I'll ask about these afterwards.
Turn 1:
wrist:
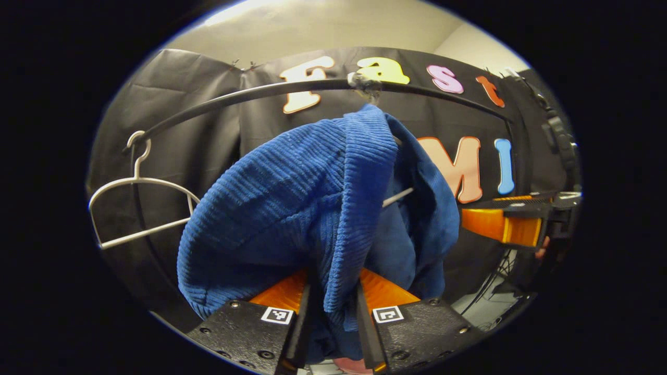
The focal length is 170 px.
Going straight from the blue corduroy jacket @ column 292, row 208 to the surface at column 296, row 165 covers 1.0 in.
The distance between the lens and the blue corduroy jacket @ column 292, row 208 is 3.4 in.
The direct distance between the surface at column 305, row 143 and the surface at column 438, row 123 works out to 25.2 in.
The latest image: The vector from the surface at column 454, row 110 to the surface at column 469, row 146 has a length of 7.5 in.
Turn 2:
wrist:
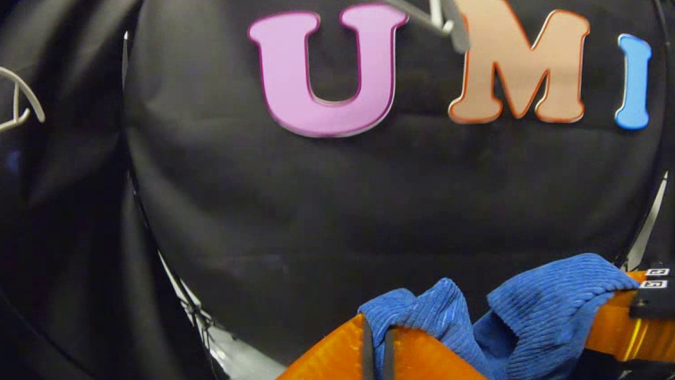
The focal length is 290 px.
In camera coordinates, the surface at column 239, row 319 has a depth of 27.6 in.
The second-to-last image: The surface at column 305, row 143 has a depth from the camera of 3.5 in.
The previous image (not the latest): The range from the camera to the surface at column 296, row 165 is 3.3 in.
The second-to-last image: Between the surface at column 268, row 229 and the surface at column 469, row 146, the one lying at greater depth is the surface at column 469, row 146.
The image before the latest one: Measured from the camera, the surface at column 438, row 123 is 19.6 in away.
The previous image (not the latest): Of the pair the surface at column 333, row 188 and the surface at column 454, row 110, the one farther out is the surface at column 454, row 110.
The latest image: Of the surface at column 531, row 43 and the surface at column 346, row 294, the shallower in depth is the surface at column 531, row 43.
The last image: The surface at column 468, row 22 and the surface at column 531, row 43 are 5.4 in apart.
